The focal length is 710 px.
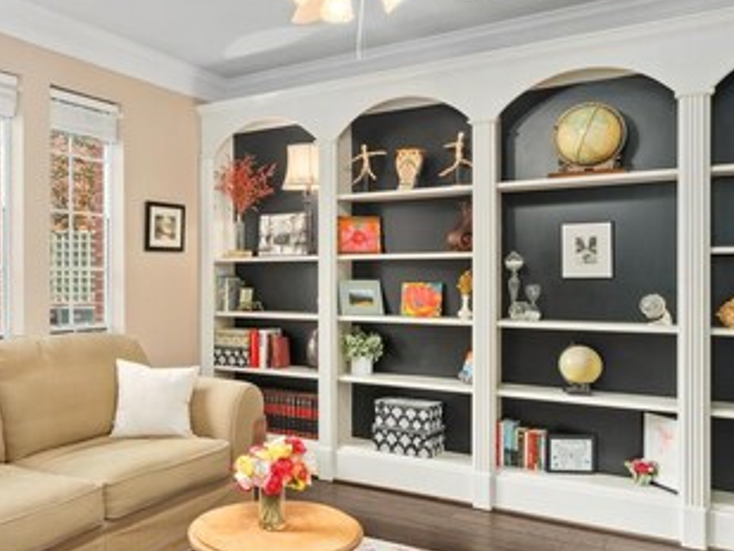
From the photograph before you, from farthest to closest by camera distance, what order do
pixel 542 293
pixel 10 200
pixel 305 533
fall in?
pixel 542 293 → pixel 10 200 → pixel 305 533

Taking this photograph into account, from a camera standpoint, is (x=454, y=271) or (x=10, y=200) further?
(x=454, y=271)

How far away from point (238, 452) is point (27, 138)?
2.04 m

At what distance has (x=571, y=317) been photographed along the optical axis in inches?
169

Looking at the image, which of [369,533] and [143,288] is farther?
[143,288]

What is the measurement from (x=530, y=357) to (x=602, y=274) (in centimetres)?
62

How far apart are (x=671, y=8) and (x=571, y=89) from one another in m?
0.60

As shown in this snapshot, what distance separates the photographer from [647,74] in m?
3.85

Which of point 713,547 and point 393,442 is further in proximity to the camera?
point 393,442

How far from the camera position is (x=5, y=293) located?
3590mm

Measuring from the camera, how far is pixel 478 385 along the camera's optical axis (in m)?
4.13

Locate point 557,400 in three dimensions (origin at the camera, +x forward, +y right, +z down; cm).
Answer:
(403, 98, 67)

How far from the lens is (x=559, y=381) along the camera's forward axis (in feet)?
14.2

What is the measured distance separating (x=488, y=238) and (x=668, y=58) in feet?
3.98

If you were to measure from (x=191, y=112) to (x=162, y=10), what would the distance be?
118cm

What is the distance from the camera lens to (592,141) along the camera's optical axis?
4.03 m

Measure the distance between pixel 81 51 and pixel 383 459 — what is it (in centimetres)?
305

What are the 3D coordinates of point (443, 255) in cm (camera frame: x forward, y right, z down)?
(427, 41, -12)

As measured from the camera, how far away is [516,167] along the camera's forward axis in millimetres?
4377

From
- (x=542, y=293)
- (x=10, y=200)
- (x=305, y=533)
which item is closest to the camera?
(x=305, y=533)

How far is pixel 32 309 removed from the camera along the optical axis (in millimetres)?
3656

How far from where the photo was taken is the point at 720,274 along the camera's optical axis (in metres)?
3.94

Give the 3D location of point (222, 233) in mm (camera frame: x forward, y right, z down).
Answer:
(5061, -1071, -303)
